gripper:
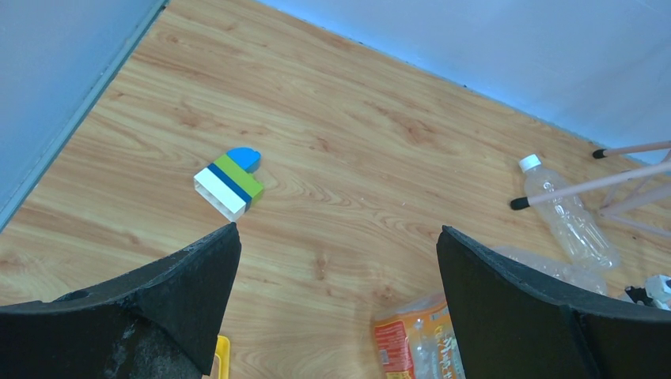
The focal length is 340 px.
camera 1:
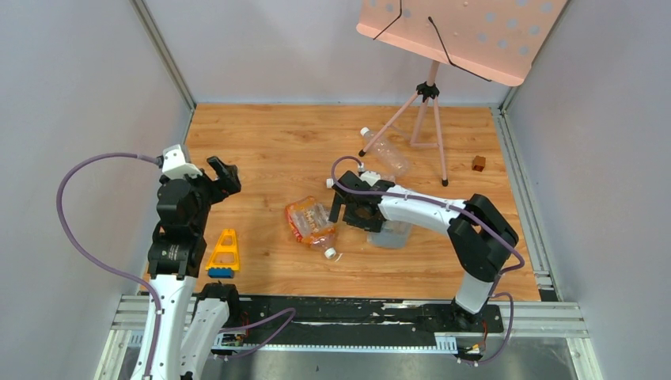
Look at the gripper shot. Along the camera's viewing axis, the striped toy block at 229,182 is 16 inches out.
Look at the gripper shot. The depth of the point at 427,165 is 22 inches.
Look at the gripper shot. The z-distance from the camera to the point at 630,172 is 18 inches.
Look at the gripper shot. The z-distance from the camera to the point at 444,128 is 24 inches.
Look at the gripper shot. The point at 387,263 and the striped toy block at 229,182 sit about 9 inches from each other.
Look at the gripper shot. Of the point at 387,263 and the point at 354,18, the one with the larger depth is the point at 354,18.
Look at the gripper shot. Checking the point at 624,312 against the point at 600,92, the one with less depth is the point at 624,312.
